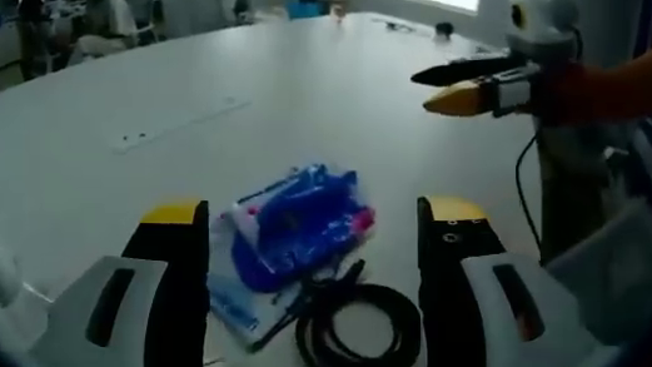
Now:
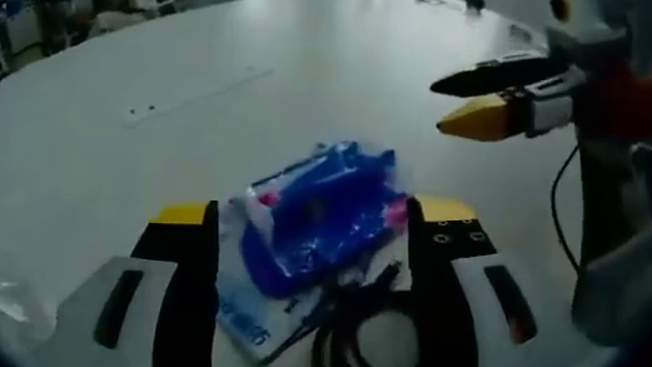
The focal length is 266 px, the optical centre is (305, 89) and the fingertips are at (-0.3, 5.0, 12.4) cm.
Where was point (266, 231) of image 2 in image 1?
[252, 237]
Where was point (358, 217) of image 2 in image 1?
[327, 225]
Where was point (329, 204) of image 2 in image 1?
[302, 216]
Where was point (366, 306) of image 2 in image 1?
[338, 298]
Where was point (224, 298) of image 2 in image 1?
[218, 293]
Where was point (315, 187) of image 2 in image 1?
[290, 201]
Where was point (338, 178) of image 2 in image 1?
[308, 194]
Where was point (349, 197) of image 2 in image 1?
[319, 209]
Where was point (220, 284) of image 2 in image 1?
[212, 283]
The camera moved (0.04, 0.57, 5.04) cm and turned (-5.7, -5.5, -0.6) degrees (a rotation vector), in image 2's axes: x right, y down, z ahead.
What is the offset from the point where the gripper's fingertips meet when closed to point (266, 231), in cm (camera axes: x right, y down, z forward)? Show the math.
Same point in image 1: (252, 237)
Lens distortion: too large to triangulate
Depth by eye ~ 19.0 cm
Right of the camera ~ -3.1 cm
Down from the camera ~ 11.4 cm
Offset = (right, down, depth) - fingertips = (-3.1, 11.4, 19.0) - (-0.3, 5.0, 12.4) = (-2.8, 6.4, 6.6) cm
Would closing now pinch that exact spot? no
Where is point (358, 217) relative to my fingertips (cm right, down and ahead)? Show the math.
Same point in image 1: (327, 225)
Lens distortion: too large to triangulate
Depth by eye ~ 20.6 cm
Right of the camera ~ 4.5 cm
Down from the camera ~ 10.9 cm
Offset = (right, down, depth) - fingertips = (4.5, 10.9, 20.6) - (-0.3, 5.0, 12.4) = (4.8, 5.9, 8.2) cm
Would closing now pinch that exact spot? no
